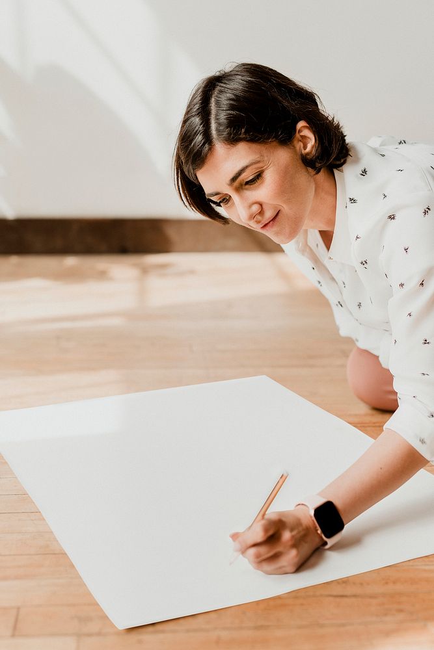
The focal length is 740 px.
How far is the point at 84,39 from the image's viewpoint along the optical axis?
3148 millimetres

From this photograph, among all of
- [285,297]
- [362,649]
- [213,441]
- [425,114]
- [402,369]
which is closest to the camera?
[362,649]

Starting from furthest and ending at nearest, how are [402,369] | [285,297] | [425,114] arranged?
[425,114], [285,297], [402,369]

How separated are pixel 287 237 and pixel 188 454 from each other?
47cm

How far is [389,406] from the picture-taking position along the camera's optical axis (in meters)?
1.71

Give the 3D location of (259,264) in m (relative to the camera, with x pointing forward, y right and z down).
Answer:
(3.28, 0.19, -0.27)

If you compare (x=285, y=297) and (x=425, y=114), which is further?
(x=425, y=114)

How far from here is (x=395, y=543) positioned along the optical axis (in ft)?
3.84

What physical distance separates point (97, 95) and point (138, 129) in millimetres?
226

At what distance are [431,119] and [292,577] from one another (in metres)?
2.75

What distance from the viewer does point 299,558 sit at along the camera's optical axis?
1079 mm

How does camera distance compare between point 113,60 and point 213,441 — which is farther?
point 113,60

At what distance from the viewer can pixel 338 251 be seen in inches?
53.2

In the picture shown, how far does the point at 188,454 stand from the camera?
4.73 ft

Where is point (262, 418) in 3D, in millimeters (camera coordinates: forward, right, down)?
(1615, 99, 203)

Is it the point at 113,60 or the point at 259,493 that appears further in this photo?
the point at 113,60

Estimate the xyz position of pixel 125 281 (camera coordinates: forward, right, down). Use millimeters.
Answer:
(2939, -360, -171)

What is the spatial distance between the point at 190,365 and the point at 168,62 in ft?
5.70

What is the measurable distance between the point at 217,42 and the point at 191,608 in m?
2.69

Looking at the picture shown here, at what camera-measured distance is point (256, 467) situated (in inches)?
54.8

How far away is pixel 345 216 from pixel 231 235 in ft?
7.17

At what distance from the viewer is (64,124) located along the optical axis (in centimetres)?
326

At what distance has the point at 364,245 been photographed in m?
1.22
